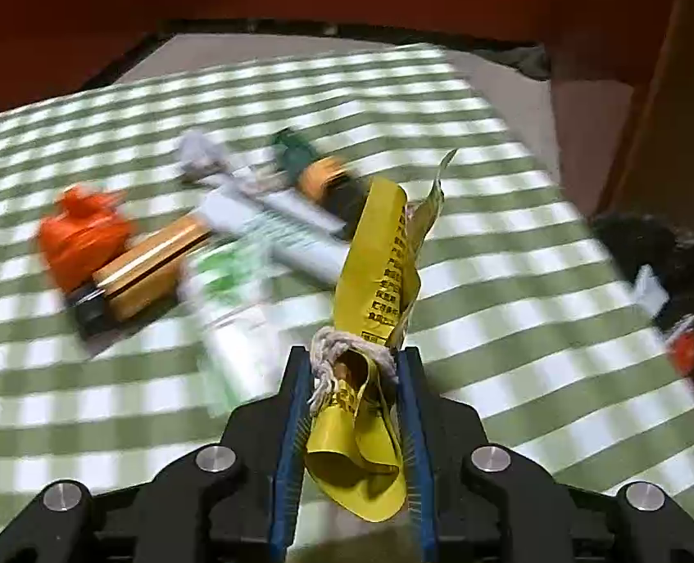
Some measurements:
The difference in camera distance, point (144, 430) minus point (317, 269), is -3.9 cm.
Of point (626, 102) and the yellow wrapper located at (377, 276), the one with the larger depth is point (626, 102).
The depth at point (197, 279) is 18.0 cm.
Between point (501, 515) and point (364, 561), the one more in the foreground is point (501, 515).
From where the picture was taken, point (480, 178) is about 26.1 cm away.
